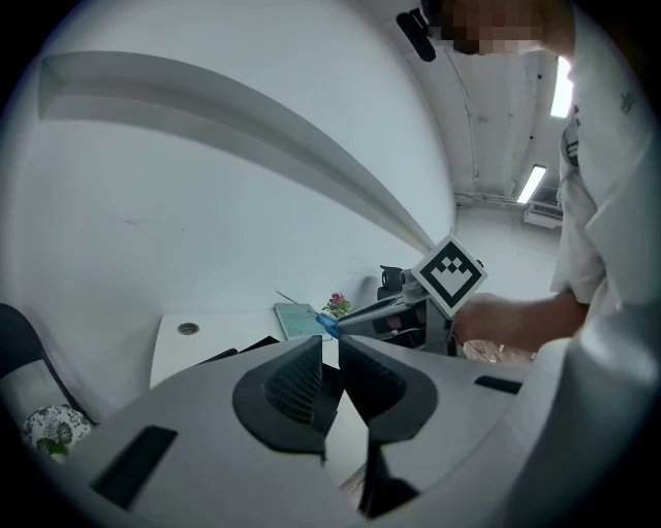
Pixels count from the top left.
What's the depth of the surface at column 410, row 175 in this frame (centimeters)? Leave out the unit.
102.2

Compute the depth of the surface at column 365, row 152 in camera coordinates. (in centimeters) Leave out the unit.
62.4

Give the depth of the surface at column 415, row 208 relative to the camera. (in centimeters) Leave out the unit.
118.2

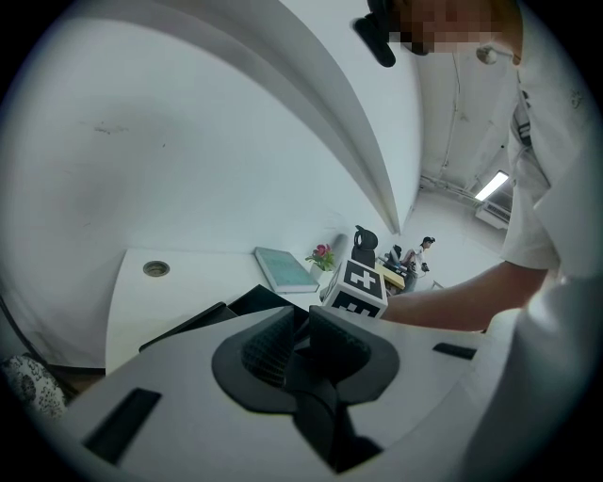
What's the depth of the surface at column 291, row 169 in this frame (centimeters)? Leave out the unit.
53.4

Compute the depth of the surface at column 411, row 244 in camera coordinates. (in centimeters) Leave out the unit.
357.6

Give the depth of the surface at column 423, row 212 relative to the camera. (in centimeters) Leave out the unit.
344.1

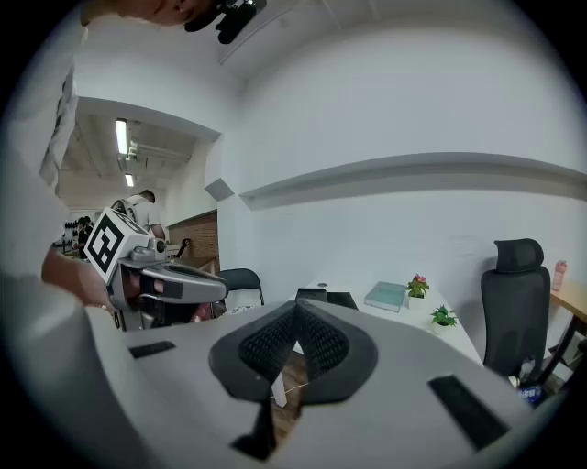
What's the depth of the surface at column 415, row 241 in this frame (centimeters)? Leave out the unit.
64.1

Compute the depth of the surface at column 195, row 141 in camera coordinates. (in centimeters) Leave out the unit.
250.4

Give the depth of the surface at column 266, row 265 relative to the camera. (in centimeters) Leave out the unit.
130.4

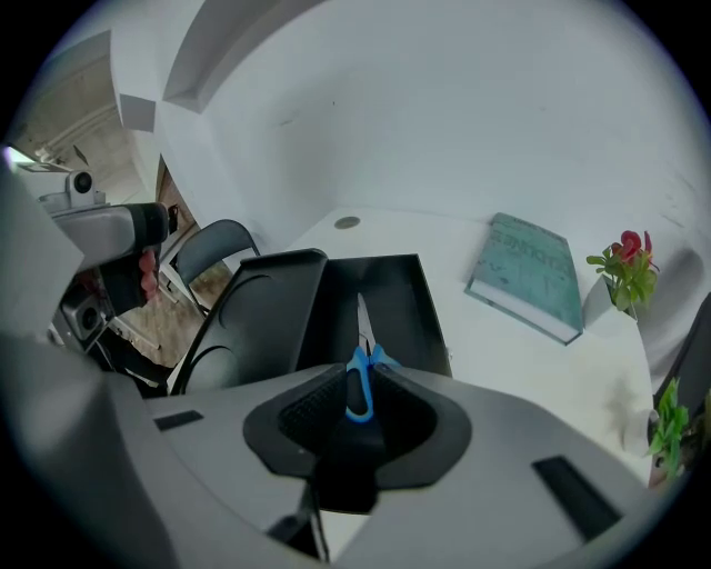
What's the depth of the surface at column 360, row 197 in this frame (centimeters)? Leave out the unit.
45.4

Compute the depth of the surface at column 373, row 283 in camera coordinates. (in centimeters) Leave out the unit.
23.5

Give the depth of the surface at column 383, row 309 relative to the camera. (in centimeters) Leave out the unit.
21.7

